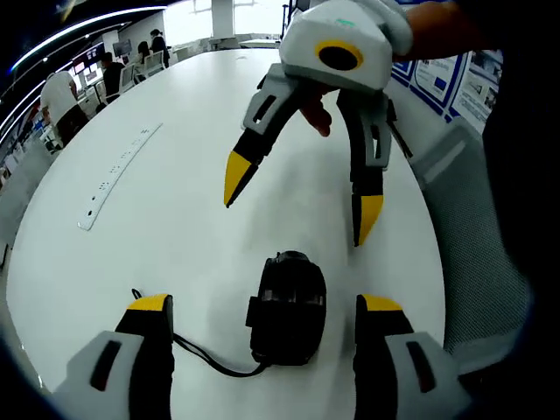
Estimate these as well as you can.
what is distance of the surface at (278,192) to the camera Approximately 246 millimetres
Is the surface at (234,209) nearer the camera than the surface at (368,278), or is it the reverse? The surface at (368,278)
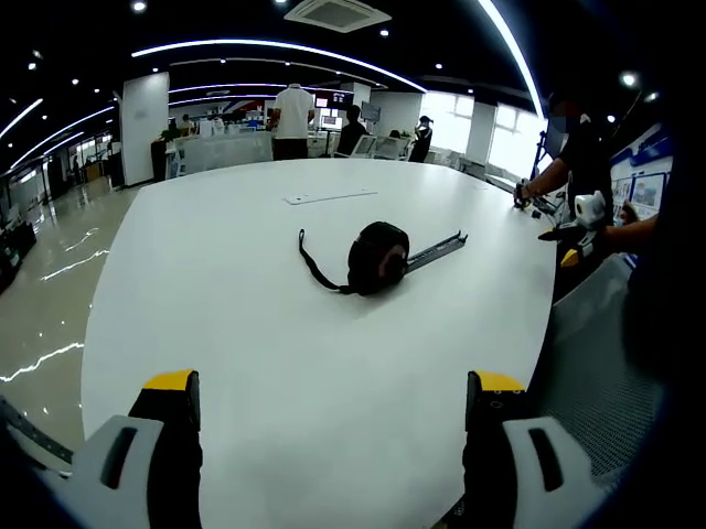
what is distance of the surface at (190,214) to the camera Approximately 457 millimetres
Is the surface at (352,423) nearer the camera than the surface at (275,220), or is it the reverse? The surface at (352,423)
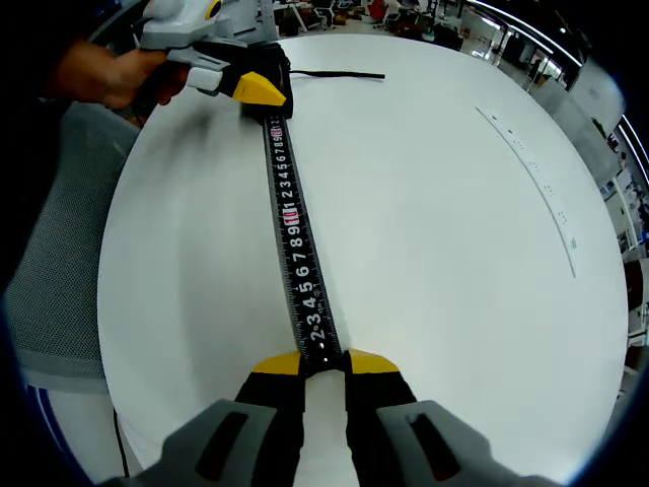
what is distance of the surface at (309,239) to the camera Approximately 132 millimetres
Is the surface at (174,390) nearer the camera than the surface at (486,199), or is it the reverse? The surface at (174,390)
